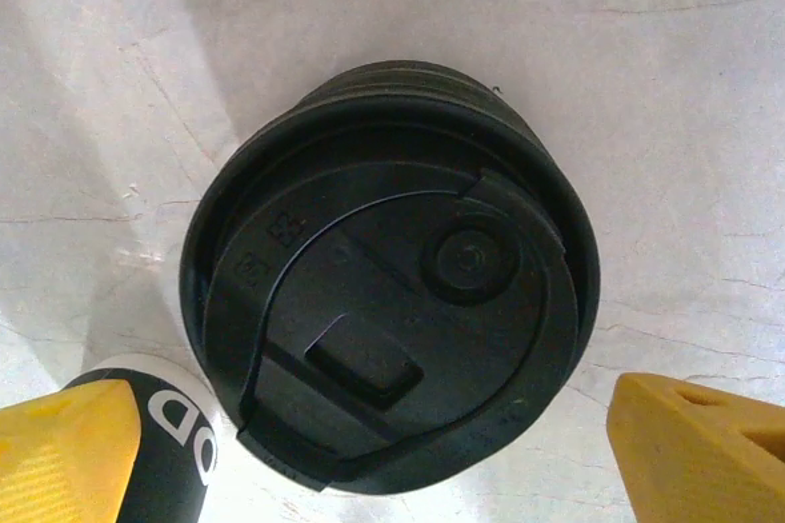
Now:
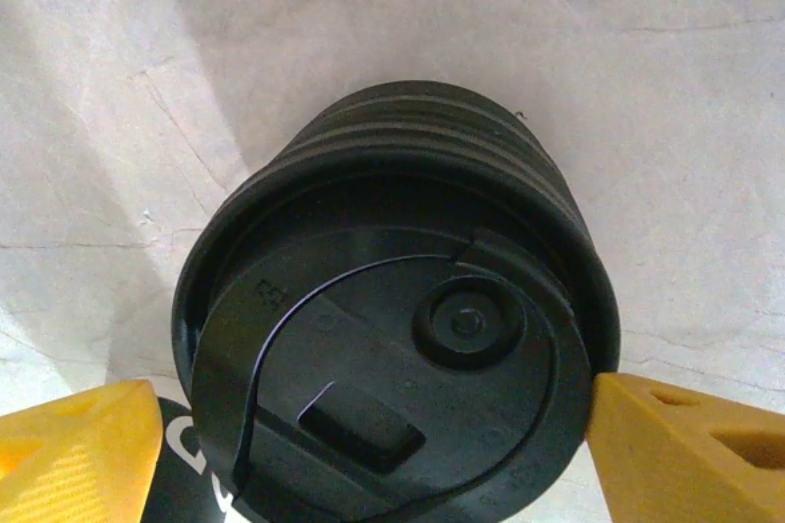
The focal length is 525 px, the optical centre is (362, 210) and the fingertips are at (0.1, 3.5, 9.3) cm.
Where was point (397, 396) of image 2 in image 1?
[401, 329]
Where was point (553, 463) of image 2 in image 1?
[539, 398]
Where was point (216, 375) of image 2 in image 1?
[231, 306]
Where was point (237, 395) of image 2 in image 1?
[250, 327]
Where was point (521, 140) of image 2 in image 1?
[504, 107]
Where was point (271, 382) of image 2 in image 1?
[281, 315]
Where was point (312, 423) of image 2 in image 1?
[314, 358]
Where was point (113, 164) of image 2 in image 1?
[101, 136]
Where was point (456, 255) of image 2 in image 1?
[463, 191]
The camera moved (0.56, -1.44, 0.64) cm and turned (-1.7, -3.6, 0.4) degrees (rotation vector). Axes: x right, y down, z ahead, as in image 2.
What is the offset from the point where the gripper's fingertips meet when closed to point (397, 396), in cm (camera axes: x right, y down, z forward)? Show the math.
Match in image 1: (401, 329)
Lens distortion: small
With the camera's turn undone = (401, 329) rotated by (1.7, 3.6, -0.4) degrees = (435, 313)
Shift in y = 313 - 396 = -83 px
Pixels from centre = 313 - 210 = 103 px
Depth = (focal length · move down - pixels from centre · move ahead) / shift = (525 · (-1.44) - 103 · 0.64) / (-83) = (-756 - 65.92) / (-83) = -821.92 / (-83) = 9.9 cm
Right of the camera = (x - centre x) · depth / focal length = (397 - 362) · 9.9 / 525 = 0.7 cm
Down from the camera = (y - centre y) · depth / focal length = (396 - 210) · 9.9 / 525 = 3.5 cm
Offset = (right, down, depth) - fingertips = (0.7, 3.5, 9.9) - (0.1, 3.5, 9.3) = (0.6, 0.0, 0.6) cm
Would closing now pinch that exact spot? maybe
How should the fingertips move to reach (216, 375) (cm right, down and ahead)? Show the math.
Match in image 1: (231, 306)
Lens distortion: small
With the camera's turn undone = (231, 306) rotated by (1.7, 3.6, -0.4) degrees = (267, 290)
Shift in y = 290 - 375 = -85 px
Pixels from centre = 290 - 210 = 80 px
Depth = (focal length · move down - pixels from centre · move ahead) / shift = (525 · (-1.44) - 80 · 0.64) / (-85) = (-756 - 51.2) / (-85) = -807.2 / (-85) = 9.5 cm
Right of the camera = (x - centre x) · depth / focal length = (216 - 362) · 9.5 / 525 = -2.6 cm
Down from the camera = (y - centre y) · depth / focal length = (375 - 210) · 9.5 / 525 = 3.0 cm
Offset = (right, down, depth) - fingertips = (-2.6, 3.0, 9.5) - (0.1, 3.5, 9.3) = (-2.7, -0.5, 0.2) cm
Would closing now pinch that exact spot? maybe
